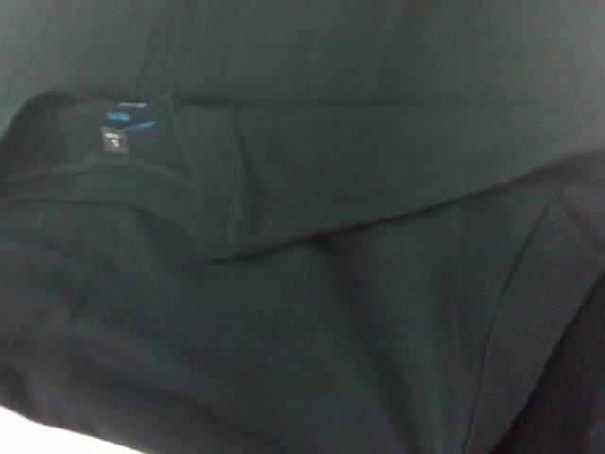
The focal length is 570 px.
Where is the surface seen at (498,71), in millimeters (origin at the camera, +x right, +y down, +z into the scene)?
(86, -71, 261)

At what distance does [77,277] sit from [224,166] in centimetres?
11.0

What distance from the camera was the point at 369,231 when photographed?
271 millimetres

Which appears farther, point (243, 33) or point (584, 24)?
point (243, 33)

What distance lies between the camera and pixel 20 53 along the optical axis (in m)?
0.432

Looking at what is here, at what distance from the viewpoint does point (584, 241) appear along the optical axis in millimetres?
233

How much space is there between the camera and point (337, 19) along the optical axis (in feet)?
1.012

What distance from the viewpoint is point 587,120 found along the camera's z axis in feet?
0.781

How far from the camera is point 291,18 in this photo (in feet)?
1.059

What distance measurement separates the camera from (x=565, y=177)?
0.789 ft

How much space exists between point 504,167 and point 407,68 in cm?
7.2

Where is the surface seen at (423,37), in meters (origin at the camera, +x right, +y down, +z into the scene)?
(0.057, -0.094, 0.283)

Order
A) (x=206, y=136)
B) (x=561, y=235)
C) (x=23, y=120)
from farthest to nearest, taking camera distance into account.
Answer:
1. (x=23, y=120)
2. (x=206, y=136)
3. (x=561, y=235)

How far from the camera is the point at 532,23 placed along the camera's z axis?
0.261 metres

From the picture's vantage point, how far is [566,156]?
23.7 cm

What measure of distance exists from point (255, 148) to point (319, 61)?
5.8 centimetres

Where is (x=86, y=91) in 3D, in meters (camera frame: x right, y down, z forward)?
(-0.148, -0.092, 0.386)

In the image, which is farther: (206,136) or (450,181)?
(206,136)

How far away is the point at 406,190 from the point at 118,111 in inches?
7.90

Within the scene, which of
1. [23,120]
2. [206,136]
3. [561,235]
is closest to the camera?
[561,235]

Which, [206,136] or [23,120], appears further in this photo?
[23,120]

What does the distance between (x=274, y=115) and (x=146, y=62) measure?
11.0 centimetres
